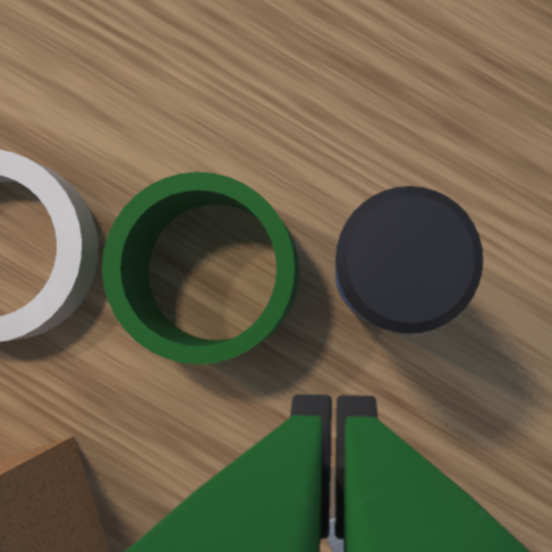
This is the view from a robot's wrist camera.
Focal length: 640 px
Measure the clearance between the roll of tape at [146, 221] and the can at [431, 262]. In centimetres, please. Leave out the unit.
2

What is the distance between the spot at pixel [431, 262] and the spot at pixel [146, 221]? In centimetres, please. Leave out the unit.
17

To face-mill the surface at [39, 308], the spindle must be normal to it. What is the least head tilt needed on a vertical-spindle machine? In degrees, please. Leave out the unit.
0

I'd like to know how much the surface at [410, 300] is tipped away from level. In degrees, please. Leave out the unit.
0

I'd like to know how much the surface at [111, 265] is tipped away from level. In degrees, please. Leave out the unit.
0

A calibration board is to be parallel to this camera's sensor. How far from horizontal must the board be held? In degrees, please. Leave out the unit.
6

